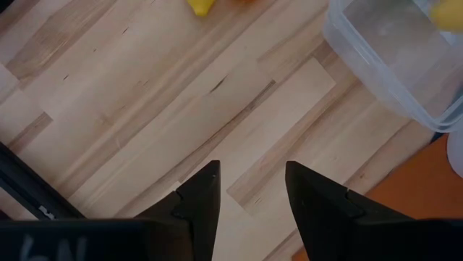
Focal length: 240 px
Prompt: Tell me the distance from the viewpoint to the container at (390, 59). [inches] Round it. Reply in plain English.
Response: Roughly 11 inches from the viewpoint.

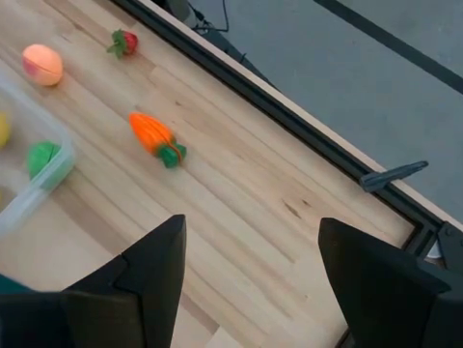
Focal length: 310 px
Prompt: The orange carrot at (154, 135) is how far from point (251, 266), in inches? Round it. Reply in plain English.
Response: Roughly 8 inches in a straight line.

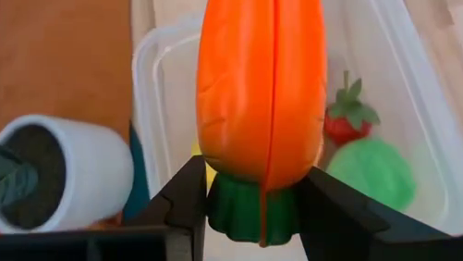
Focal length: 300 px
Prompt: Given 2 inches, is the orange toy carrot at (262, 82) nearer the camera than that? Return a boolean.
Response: false

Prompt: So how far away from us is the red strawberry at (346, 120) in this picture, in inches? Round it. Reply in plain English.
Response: The camera is 8 inches from the red strawberry at (346, 120).

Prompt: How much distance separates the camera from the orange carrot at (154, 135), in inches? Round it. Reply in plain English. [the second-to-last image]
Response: It's about 16 inches away.

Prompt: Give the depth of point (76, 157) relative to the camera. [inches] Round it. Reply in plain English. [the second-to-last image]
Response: Its depth is about 17 inches.

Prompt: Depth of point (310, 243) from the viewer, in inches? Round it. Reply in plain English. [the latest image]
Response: It's 4 inches away.

